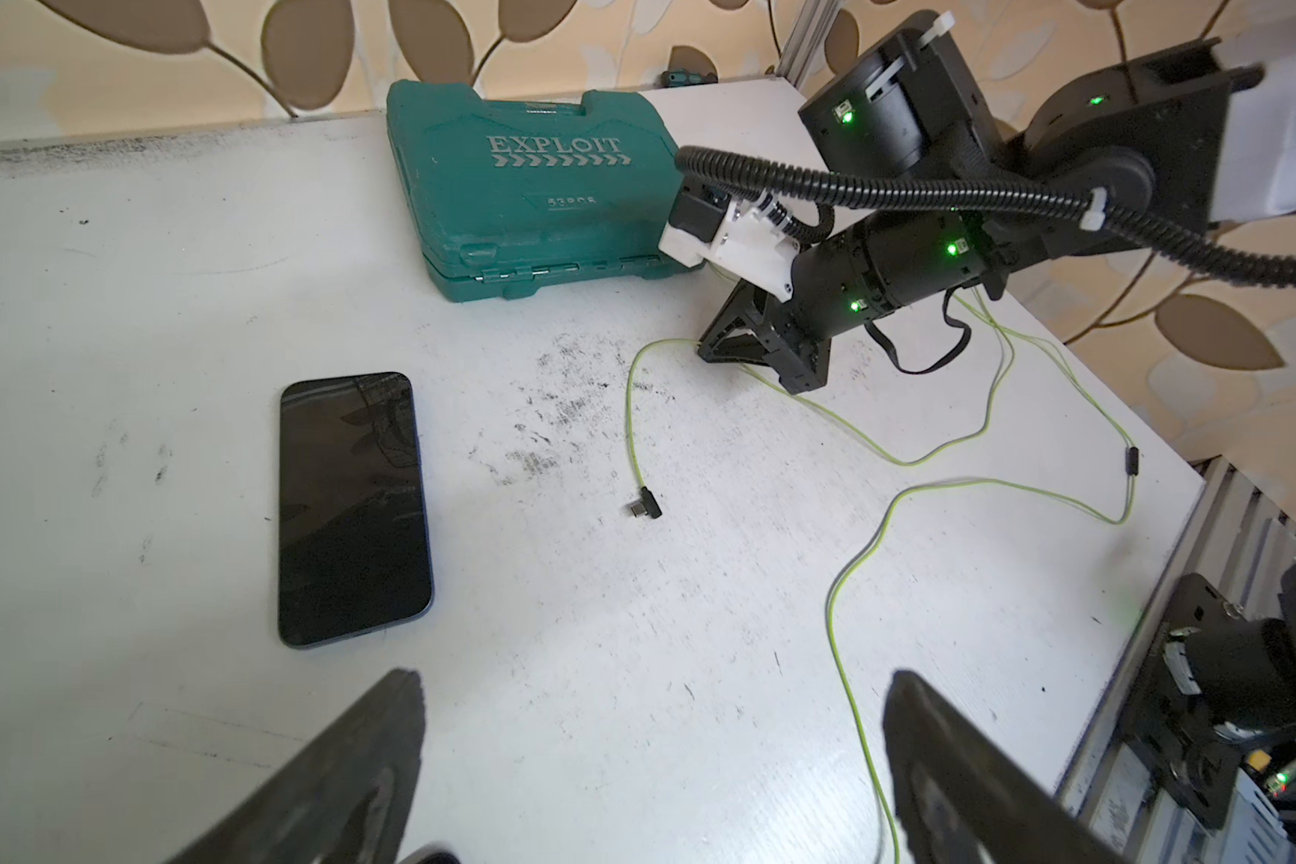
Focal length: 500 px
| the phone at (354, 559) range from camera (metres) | 0.268 |
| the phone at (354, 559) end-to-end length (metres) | 0.145 |
